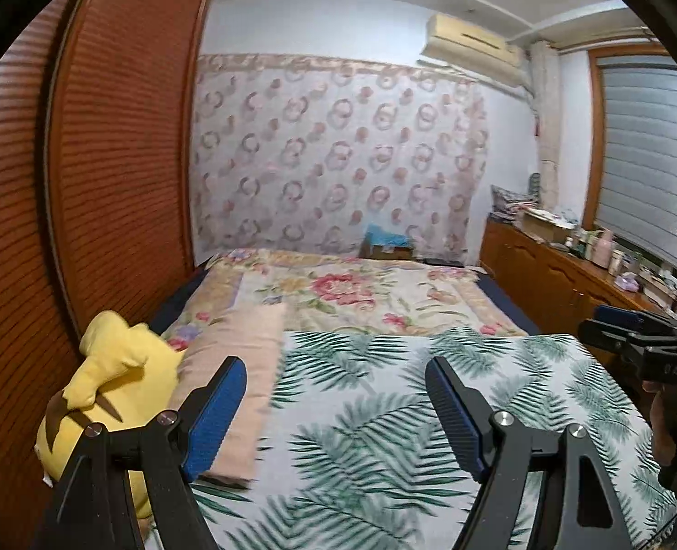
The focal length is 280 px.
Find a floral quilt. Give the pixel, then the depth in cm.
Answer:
(342, 293), 115.1 cm

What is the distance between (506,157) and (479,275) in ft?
4.22

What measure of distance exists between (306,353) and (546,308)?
1.75m

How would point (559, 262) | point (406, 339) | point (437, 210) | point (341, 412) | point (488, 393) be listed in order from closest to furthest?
point (341, 412) < point (488, 393) < point (406, 339) < point (559, 262) < point (437, 210)

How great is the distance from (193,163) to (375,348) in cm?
205.4

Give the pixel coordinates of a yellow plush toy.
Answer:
(113, 371)

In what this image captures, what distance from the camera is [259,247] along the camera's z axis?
210.0 centimetres

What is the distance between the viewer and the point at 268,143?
1.83 metres

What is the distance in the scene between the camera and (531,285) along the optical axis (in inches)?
63.68

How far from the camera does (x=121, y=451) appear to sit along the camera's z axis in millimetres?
54

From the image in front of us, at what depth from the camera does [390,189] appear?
79.96 inches

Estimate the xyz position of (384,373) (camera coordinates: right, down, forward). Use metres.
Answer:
(0.058, 0.125, 0.343)

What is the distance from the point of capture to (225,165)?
1.85m

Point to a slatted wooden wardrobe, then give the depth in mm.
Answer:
[122,165], 596 mm

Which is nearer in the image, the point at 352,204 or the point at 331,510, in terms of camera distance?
the point at 331,510

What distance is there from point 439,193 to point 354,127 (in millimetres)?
808

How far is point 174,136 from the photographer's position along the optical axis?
865 mm

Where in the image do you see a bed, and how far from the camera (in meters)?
(503, 298), 1.273 meters

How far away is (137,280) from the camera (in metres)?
0.74

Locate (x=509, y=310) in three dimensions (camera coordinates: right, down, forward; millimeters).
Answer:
(800, 155, 1153)

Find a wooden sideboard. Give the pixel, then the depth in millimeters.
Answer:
(548, 275), 1444 millimeters

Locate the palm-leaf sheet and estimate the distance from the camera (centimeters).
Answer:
(388,440), 24.5 centimeters

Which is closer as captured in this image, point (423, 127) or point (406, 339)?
point (406, 339)
